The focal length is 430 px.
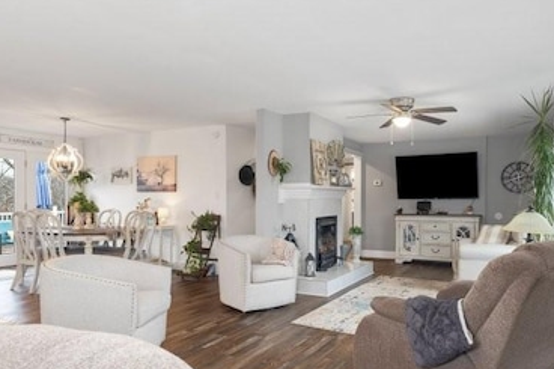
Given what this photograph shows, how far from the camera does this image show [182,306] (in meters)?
4.73

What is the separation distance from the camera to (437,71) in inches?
150

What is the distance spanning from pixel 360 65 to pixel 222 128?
11.4 feet

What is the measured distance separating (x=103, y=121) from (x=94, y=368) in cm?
644

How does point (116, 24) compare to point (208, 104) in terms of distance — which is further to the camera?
point (208, 104)

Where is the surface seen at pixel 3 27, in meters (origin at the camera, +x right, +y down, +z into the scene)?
(-1.77, -1.01, 2.93)

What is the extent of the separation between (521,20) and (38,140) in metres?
7.44

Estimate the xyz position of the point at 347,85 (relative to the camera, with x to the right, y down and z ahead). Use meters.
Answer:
(0.70, -0.97, 4.28)

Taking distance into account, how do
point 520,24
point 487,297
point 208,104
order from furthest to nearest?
point 208,104
point 520,24
point 487,297

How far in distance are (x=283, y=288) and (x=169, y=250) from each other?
3.22 m

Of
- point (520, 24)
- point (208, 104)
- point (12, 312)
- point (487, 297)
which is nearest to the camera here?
point (487, 297)

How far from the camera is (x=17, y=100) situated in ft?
16.5

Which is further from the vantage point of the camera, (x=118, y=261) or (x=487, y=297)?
(x=118, y=261)

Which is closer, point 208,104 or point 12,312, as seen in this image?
point 12,312

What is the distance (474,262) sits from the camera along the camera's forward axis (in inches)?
155

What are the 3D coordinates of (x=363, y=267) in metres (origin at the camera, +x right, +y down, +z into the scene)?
(1.29, 1.24, 6.27)

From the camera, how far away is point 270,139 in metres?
5.48

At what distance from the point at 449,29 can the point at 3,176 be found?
706 centimetres

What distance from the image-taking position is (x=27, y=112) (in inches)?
226

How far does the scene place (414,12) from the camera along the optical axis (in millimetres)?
2618

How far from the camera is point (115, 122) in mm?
6564

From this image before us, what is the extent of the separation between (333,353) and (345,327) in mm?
637

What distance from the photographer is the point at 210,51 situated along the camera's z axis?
337cm
